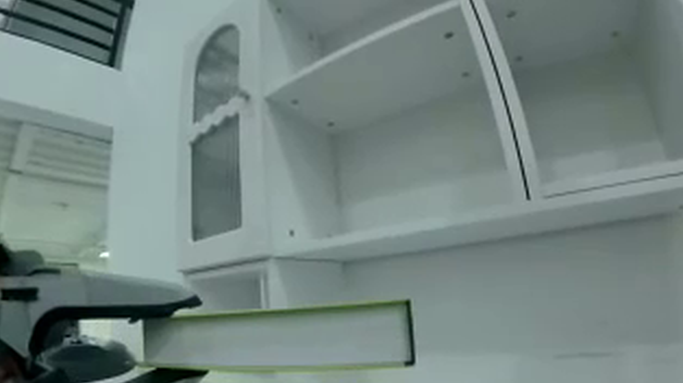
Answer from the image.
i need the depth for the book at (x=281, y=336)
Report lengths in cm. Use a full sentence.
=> From the look of it, the book at (x=281, y=336) is 15.0 cm from the camera.
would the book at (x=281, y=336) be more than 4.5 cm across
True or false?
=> false
